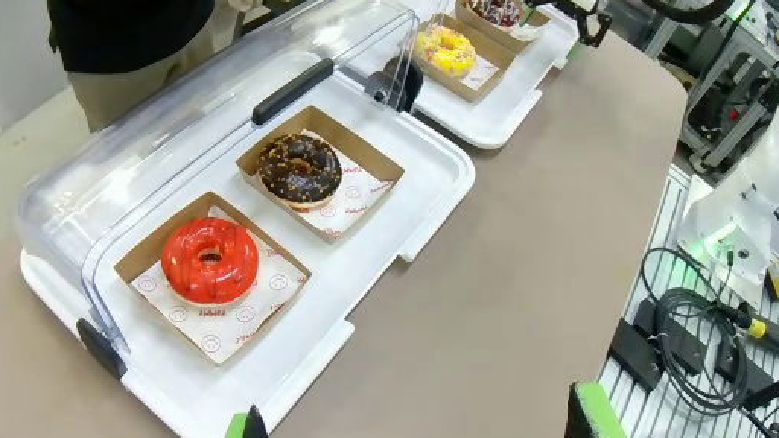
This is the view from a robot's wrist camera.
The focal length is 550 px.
To push the red donut seen at (210, 259) off the nearer of the photo's left and right edges, which side of it do I poke, right or left?
Right
If a cursor that belongs on the yellow sprinkled donut seen at (445, 49) sat on the red donut seen at (210, 259) instead, which way would it be off, left or right?
Left
If objects were handed over in order from the top of the image to the bottom, which of the red donut seen at (210, 259) or the yellow sprinkled donut seen at (445, 49) would be handed over first?
The yellow sprinkled donut
Reading the picture upward from its lower edge, which comes last, the red donut seen at (210, 259) or the yellow sprinkled donut seen at (445, 49)?
The yellow sprinkled donut
